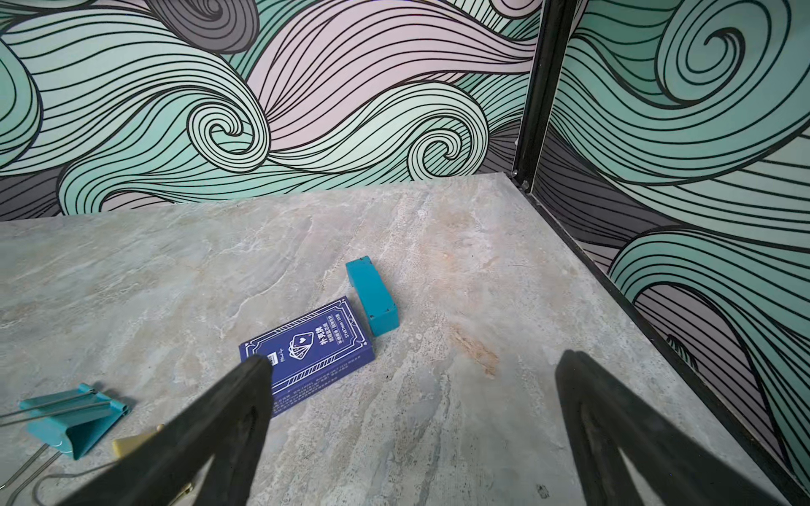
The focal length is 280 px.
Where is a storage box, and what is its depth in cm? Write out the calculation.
Position in the image: (319, 346)
Edge pixels: (290, 322), (325, 387)
Size in pixels = √((325 - 290)² + (387 - 322)²) = 74 px
True size ≈ 6.2 cm
Depth = focal length · true size / size in pixels = 280 · 6.2 / 74 = 23.5 cm
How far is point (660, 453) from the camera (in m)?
0.06
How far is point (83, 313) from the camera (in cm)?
29.4
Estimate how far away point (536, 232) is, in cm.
39.3
